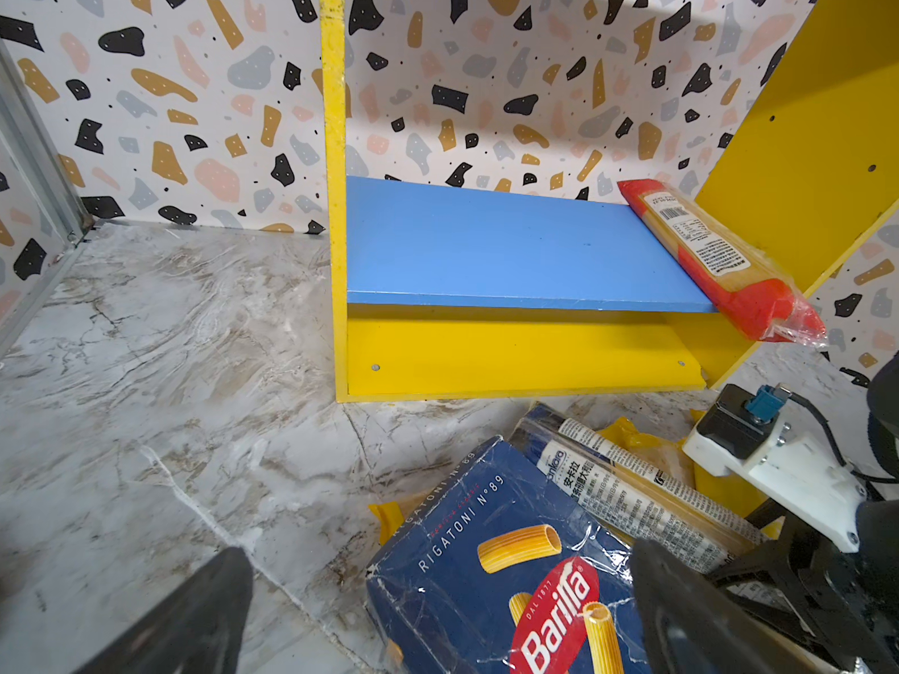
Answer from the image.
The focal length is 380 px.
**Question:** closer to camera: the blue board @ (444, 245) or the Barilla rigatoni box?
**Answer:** the Barilla rigatoni box

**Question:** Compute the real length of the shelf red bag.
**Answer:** about 27.7 cm

